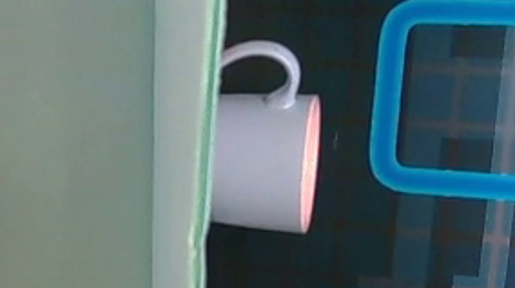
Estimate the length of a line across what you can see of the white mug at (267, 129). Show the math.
True span ≈ 10.6 cm
Edge pixels: (258, 227), (276, 41)
Span in pixels = sqrt((276 - 258)^2 + (227 - 41)^2) = 187 px
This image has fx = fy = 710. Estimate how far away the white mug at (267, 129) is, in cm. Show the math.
Depth = focal length * true span / span in pixels = 710 * 10.6 / 187 = 40.2 cm
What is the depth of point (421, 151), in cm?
48.9
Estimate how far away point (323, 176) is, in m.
0.507
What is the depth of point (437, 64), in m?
0.482
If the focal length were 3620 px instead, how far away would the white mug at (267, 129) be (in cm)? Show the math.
Depth = focal length * true span / span in pixels = 3620 * 10.6 / 187 = 205.2 cm
